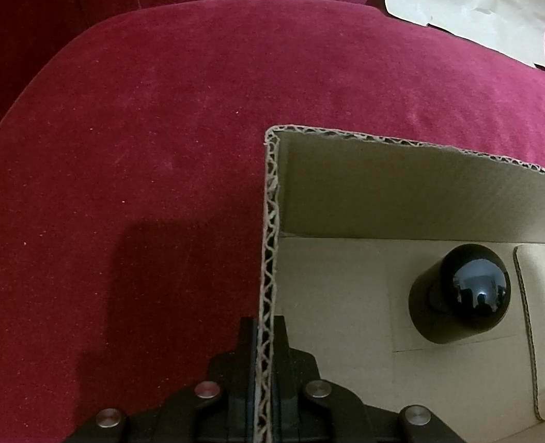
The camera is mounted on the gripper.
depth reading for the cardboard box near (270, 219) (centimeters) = 8.2
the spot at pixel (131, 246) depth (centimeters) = 14.7
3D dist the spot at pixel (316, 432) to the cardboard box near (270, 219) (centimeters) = 5.5
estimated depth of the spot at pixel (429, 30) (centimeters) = 29.3
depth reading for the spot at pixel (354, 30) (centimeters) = 27.1
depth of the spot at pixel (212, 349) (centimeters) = 12.4
